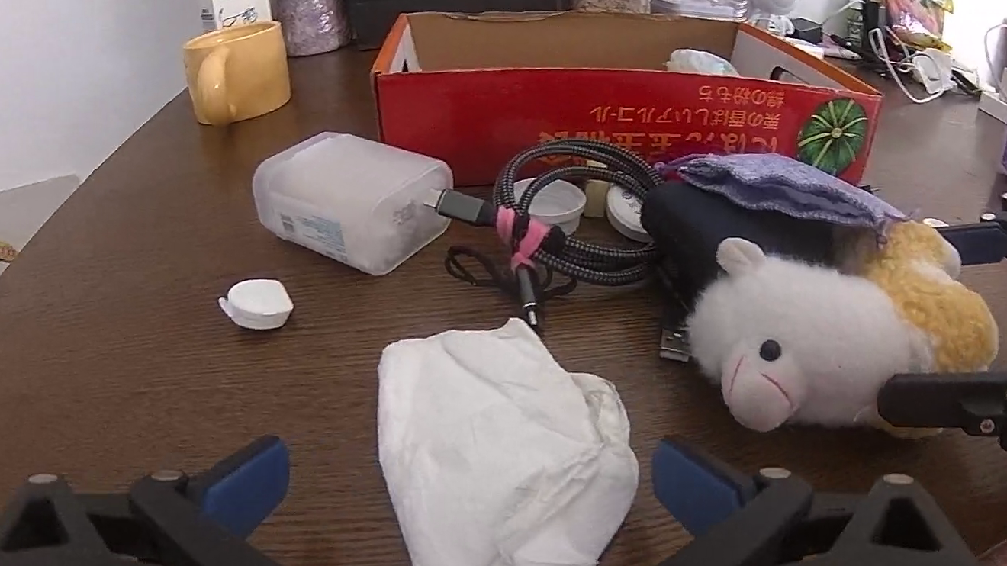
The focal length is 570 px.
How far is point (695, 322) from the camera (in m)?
0.180
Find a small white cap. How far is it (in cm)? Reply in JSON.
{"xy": [260, 305], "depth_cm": 22.5}
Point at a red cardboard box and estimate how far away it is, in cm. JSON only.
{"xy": [468, 91], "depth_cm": 28.6}
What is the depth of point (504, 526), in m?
0.143
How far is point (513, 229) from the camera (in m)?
0.233
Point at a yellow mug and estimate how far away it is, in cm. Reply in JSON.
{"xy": [235, 68], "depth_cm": 42.7}
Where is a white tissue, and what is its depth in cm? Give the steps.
Location: (510, 467)
Edges: (387, 485), (629, 439)
Span in the image = sqrt((629 - 387)^2 + (485 - 439)^2) = 246 px
Real span: about 7.3 cm
Distance = focal length * real span / span in the image = 570 * 7.3 / 246 = 16.9 cm
